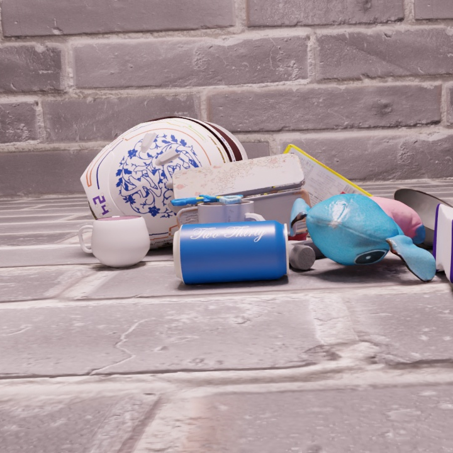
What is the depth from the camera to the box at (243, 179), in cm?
93.9
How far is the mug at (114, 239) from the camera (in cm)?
92.1
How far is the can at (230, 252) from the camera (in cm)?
76.4
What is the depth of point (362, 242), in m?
0.750
